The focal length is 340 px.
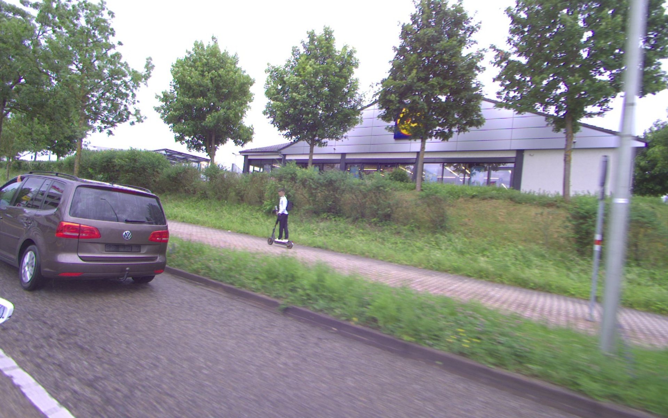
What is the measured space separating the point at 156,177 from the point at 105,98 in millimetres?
13637

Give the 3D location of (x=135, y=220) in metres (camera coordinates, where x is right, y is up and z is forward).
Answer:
(-3.15, -0.03, 5.41)

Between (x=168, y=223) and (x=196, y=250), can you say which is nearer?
(x=168, y=223)

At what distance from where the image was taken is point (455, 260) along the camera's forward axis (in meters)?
11.0

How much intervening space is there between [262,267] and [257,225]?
11.5m

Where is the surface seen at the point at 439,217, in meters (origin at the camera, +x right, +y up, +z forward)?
(4.23, 0.04, 13.90)

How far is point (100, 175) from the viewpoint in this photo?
30651 mm

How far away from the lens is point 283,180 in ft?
62.1

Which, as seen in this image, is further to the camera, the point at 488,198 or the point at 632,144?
the point at 488,198

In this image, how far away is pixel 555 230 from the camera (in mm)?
13324

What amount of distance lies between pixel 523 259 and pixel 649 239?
341 cm

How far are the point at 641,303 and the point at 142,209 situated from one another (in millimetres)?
11142

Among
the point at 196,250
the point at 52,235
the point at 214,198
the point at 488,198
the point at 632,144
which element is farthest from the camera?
the point at 214,198

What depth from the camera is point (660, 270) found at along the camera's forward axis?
10.4m

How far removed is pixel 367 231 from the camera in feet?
49.6

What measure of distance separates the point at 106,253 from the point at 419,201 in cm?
1175

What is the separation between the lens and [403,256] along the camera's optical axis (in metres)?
12.1

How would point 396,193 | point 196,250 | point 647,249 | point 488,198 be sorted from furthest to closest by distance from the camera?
point 396,193 > point 488,198 > point 647,249 > point 196,250

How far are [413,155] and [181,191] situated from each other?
57.0 feet

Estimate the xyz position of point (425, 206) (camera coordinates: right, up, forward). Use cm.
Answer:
(367, 47, 1402)

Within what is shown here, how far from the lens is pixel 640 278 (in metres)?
9.88

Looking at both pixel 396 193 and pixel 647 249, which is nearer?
pixel 647 249

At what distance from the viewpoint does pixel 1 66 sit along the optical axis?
1490cm
